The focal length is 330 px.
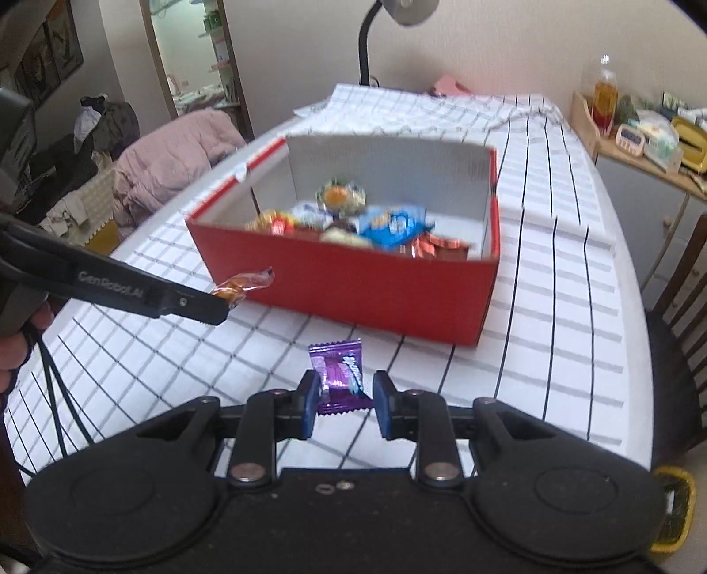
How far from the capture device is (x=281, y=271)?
28.5 cm

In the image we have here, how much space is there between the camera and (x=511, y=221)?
39.7 centimetres

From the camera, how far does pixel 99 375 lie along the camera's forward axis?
303 mm

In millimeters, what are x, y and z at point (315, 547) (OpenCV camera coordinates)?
(-5, 37, 39)

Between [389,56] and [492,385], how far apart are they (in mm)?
1066

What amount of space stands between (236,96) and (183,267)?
305.8 cm

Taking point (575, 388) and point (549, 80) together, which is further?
point (549, 80)

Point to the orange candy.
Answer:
(243, 285)

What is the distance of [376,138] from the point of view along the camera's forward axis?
0.376 m

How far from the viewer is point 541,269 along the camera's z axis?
33.5 centimetres

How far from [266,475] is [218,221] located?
320mm

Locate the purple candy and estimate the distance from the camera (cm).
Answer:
[340, 382], 14.5 cm

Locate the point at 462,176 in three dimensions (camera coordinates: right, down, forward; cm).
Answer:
(14.2, -15.3, 36.9)

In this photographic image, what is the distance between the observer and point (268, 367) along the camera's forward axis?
29.5 centimetres

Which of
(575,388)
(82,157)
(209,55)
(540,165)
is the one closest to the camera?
(575,388)

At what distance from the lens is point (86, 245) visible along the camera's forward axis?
1.428 meters

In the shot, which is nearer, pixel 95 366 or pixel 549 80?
pixel 95 366

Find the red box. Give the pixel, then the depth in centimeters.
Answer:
(367,287), 26.1 centimeters

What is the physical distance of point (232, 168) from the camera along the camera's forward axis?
62.3 centimetres
